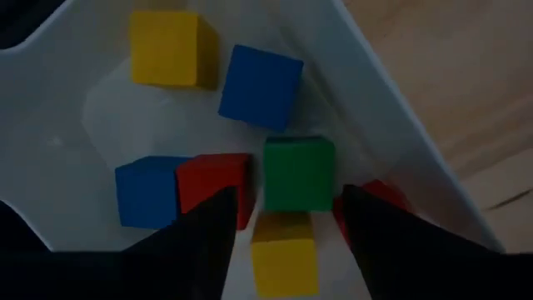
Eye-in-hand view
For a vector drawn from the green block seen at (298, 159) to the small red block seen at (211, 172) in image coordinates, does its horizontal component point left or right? Left.
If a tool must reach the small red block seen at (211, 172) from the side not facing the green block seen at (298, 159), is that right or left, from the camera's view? Left.
